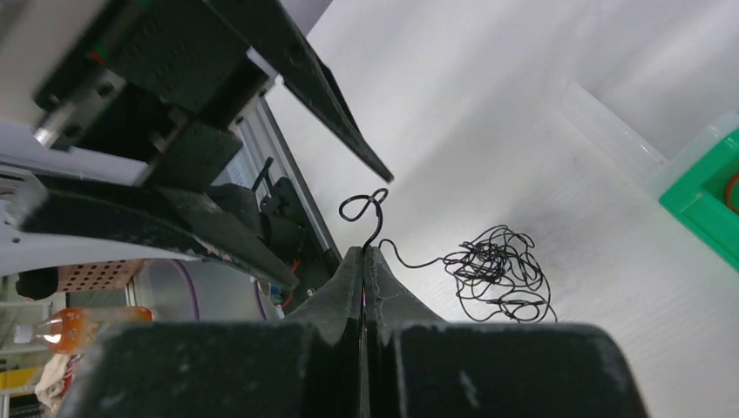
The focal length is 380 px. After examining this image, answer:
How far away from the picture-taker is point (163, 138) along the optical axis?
173mm

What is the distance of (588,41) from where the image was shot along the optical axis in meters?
0.336

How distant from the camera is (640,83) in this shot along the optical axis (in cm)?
30.5

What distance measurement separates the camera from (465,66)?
0.411m

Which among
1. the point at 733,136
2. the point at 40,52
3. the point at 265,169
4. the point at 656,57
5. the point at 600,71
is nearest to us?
the point at 40,52

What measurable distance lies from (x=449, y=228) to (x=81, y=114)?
1.057ft

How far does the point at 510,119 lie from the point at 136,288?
860 millimetres

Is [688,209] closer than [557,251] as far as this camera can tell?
Yes

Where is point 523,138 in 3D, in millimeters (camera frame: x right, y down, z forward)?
(149, -69, 358)

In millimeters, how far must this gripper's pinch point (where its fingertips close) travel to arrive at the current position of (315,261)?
352

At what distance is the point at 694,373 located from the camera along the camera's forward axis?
0.258 metres

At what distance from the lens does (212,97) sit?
0.165 metres

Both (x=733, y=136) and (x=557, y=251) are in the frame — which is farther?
(x=557, y=251)

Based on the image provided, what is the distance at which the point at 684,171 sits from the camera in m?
0.238

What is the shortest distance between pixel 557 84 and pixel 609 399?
331 millimetres

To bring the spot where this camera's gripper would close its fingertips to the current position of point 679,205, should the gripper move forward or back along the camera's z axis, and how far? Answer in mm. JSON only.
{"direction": "forward", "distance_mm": 101}

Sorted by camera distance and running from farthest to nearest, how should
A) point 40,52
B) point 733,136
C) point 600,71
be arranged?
point 600,71
point 733,136
point 40,52

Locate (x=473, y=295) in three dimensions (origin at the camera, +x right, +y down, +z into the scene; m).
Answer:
(0.103, 0.083, 0.364)

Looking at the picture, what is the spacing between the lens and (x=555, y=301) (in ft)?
1.046

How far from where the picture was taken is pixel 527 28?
374 mm

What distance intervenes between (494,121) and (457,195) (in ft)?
0.272

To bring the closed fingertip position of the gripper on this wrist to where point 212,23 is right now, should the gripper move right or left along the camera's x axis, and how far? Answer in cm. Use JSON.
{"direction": "left", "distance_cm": 5.7}

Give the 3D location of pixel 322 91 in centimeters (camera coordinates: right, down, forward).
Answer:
(-2.0, -5.2, 16.3)

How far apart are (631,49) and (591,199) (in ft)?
0.429

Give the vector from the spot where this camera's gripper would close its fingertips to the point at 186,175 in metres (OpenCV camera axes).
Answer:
(-0.093, -0.035, 0.047)

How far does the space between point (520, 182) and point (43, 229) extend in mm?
342

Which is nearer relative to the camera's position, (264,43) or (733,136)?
(264,43)
